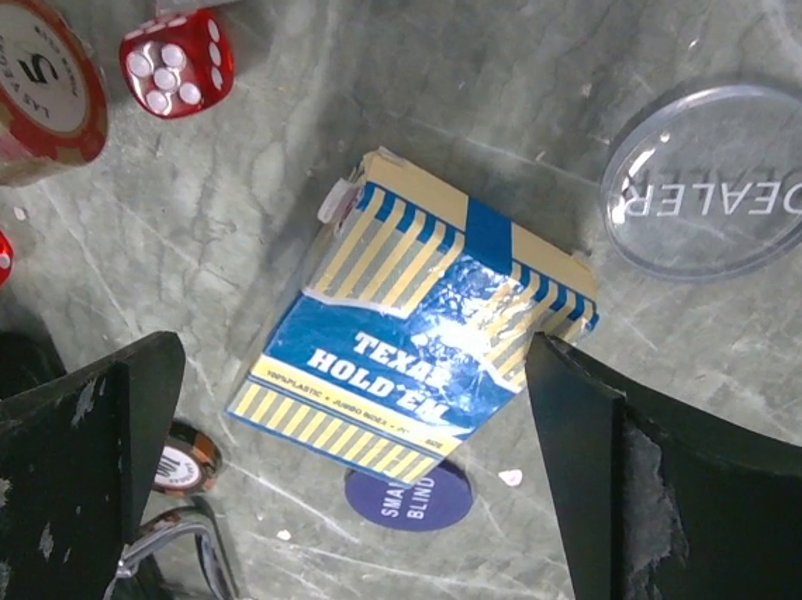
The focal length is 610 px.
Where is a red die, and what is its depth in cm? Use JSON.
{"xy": [175, 54], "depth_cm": 11.9}
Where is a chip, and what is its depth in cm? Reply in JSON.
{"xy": [190, 457], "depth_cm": 22.3}
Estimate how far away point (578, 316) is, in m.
0.144
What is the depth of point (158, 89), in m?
0.125
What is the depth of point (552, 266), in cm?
14.8
